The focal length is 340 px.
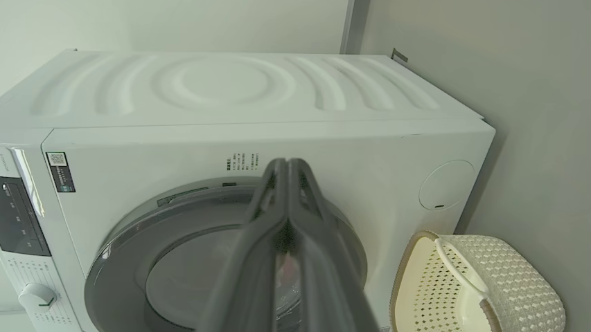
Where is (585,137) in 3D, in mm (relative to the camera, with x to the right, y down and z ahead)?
(384, -38, 460)

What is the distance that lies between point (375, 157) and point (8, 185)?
0.511 meters

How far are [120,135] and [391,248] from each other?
1.616 feet

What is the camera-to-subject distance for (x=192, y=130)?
1.589 feet

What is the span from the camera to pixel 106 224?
479 millimetres

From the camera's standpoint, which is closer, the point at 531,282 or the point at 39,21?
the point at 531,282

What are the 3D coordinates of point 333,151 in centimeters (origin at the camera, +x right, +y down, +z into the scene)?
(5.5, -2.3, 50.3)

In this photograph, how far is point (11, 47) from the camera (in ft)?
2.704

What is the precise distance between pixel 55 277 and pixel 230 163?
34.3cm

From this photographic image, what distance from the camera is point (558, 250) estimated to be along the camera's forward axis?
49.0cm

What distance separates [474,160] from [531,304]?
0.739ft

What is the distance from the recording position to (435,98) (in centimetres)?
65.8

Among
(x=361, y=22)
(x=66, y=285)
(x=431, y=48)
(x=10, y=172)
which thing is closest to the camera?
(x=10, y=172)

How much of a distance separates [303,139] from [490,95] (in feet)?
1.213

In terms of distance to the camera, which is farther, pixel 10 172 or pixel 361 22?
pixel 361 22

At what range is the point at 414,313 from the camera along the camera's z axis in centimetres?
69.0

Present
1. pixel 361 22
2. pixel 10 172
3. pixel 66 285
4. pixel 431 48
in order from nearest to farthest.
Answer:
pixel 10 172 < pixel 66 285 < pixel 431 48 < pixel 361 22

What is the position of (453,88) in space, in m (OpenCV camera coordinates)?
(0.324, -0.161, 0.714)

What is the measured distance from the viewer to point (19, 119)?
44.3 centimetres

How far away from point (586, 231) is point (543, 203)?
0.232ft

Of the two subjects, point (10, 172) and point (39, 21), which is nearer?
point (10, 172)

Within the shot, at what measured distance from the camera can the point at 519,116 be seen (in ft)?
1.844

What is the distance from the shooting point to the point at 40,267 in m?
0.498
